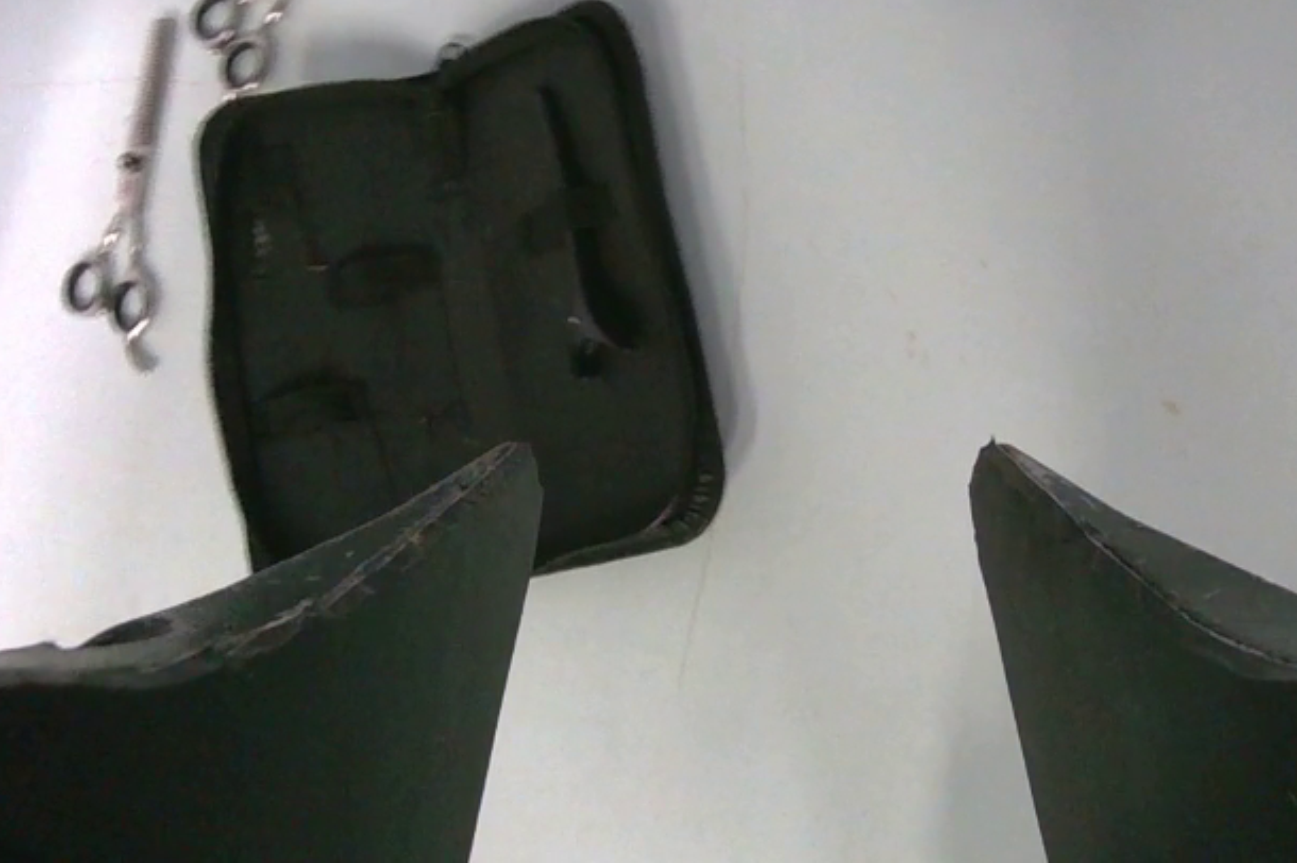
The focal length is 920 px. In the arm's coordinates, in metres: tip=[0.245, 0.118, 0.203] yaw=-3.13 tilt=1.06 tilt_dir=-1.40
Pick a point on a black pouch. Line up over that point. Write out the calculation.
Black pouch: at (453, 311)
Spot straight below the gripper: (896, 483)
Error right in the image ≈ -0.174 m
Error up in the image ≈ 0.069 m
Image right, in the arm's axes = (cos(yaw), sin(yaw)) = (cos(-3.13), sin(-3.13)) = (-1.000, -0.012)
Image up, in the arm's axes = (-sin(yaw), cos(yaw)) = (0.012, -1.000)
Move = error right × image right + error up × image up = -0.174 × (-1.000, -0.012) + 0.069 × (0.012, -1.000) = (0.175, -0.067) m
Target = tip + move = (0.245, 0.118) + (0.175, -0.067) = (0.420, 0.051) m
Length of the move = √(0.175² + (-0.067)²) = 0.187 m
Already lined up (within 0.02 m)? 0.187 ≥ 0.02, so no
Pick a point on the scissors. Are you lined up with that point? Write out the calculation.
Scissors: at (234, 32)
Spot straight below the gripper: (896, 483)
Error right in the image ≈ -0.298 m
Error up in the image ≈ 0.206 m
Image right, in the arm's axes = (cos(yaw), sin(yaw)) = (cos(-3.13), sin(-3.13)) = (-1.000, -0.012)
Image up, in the arm's axes = (-sin(yaw), cos(yaw)) = (0.012, -1.000)
Move = error right × image right + error up × image up = -0.298 × (-1.000, -0.012) + 0.206 × (0.012, -1.000) = (0.300, -0.202) m
Target = tip + move = (0.245, 0.118) + (0.300, -0.202) = (0.545, -0.084) m
Length of the move = √(0.300² + (-0.202)²) = 0.362 m
Lined up (within 0.02 m)? 0.362 ≥ 0.02, so no
